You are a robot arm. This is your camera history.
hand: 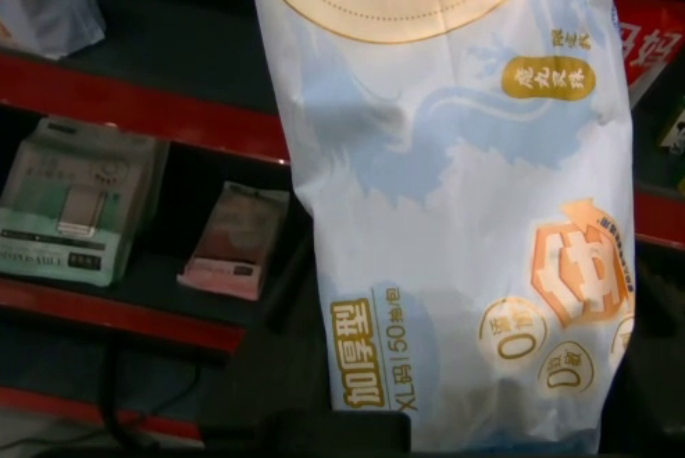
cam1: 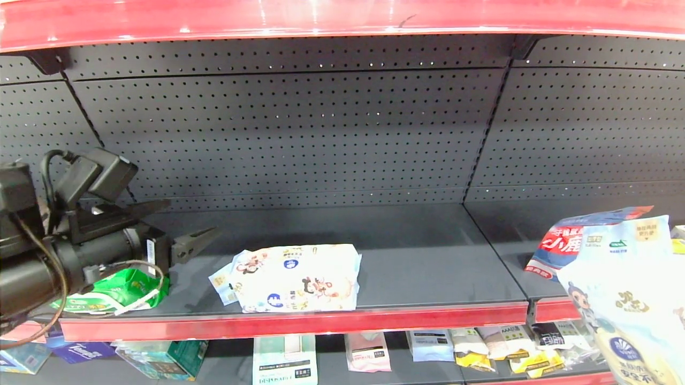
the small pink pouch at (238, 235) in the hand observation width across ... 5 inches
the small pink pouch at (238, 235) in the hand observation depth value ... 30 inches
